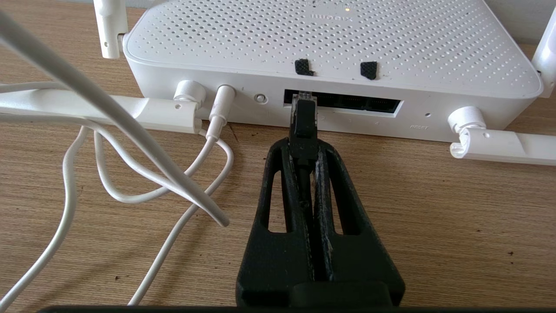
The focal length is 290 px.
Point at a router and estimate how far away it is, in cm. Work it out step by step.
Pixel: (330, 48)
Edges: (132, 71), (537, 71)
Size in pixels = 537 − 132 = 405 px
True size ≈ 18.8 cm
Depth = focal length × true size ÷ size in pixels = 290 × 18.8 ÷ 405 = 13.5 cm
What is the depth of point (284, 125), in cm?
14.5
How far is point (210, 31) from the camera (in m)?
0.134
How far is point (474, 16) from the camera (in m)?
0.155
